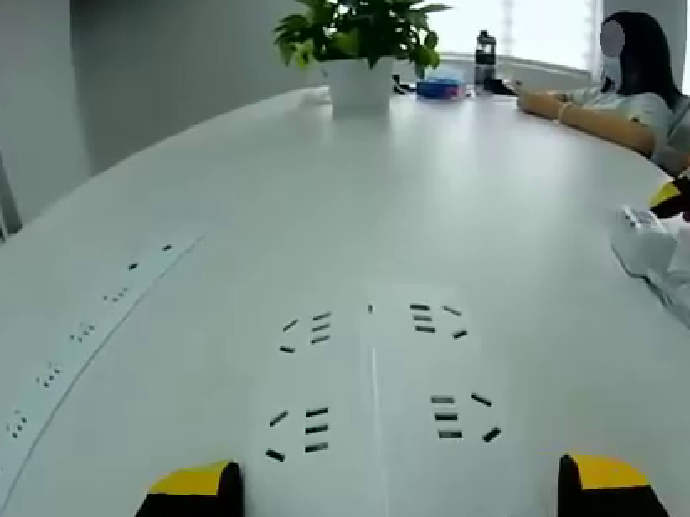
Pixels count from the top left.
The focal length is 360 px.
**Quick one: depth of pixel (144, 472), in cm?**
The camera is 11.4 cm from pixel (144, 472).

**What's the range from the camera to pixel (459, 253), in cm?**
I'd estimate 22.5 cm.

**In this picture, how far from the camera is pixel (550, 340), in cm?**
Looks like 15.2 cm.

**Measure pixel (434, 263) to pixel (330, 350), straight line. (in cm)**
Looks like 11.5 cm.

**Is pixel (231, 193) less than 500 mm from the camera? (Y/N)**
Y

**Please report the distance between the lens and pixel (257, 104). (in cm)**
Around 110.8 cm.

